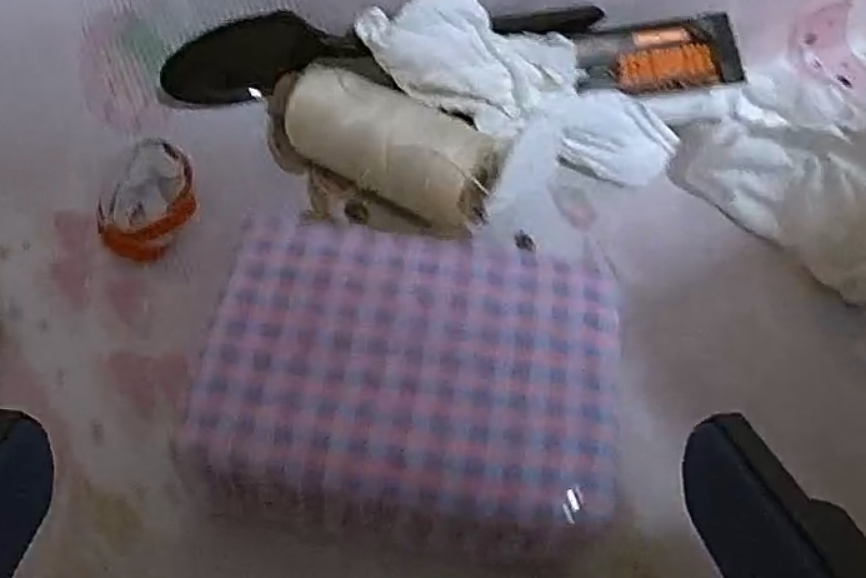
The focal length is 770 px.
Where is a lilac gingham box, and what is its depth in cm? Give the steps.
Location: (416, 390)
Opposite edges: (202, 356), (616, 421)
Apparent size = sqrt((616 - 202)^2 + (421 - 356)^2) = 419 px
Physical size: about 7.0 cm
Depth = focal length * physical size / apparent size = 770 * 7.0 / 419 = 12.9 cm
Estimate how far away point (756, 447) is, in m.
0.09
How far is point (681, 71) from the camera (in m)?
0.20
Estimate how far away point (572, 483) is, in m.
0.11
